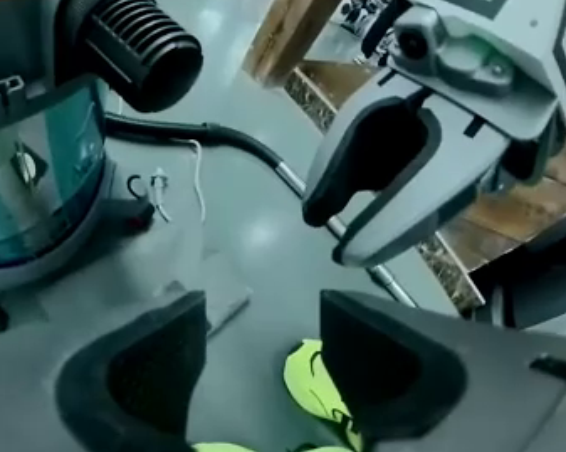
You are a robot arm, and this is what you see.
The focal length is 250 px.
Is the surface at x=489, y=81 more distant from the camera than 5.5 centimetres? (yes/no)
Yes.
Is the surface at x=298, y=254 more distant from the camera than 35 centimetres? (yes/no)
Yes.
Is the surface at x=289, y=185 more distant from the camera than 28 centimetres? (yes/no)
Yes.
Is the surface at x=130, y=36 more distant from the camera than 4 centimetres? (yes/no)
Yes.
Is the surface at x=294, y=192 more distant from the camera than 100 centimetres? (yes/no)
No.
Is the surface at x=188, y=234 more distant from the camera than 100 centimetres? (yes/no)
No.
